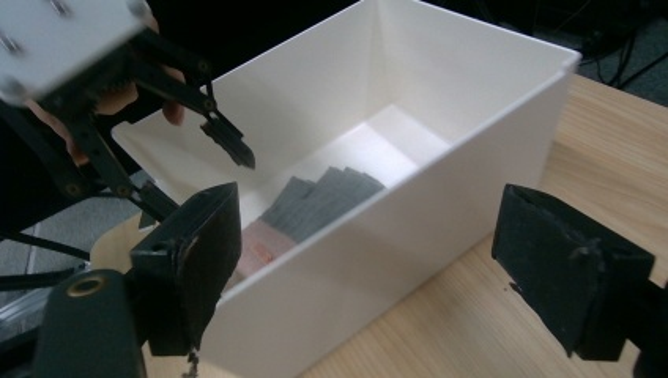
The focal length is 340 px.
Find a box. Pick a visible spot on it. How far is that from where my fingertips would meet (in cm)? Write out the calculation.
Where the fingertips would meet: pixel (360, 208), depth ≈ 11.2 cm
Box: pixel (411, 95), depth ≈ 38.9 cm
Ahead = object depth - fingertip depth = 38.9 - 11.2 = 27.7 cm
Right of the fingertips ≈ 8.1 cm
Down from the fingertips ≈ -11.3 cm
Straight-line distance = sqrt(ahead^2 + right^2 + down^2) = sqrt(27.7^2 + 8.1^2 + (-11.3)^2) = 31.0 cm
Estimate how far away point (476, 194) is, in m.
0.238
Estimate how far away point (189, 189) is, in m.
0.360
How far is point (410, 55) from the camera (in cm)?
35.0
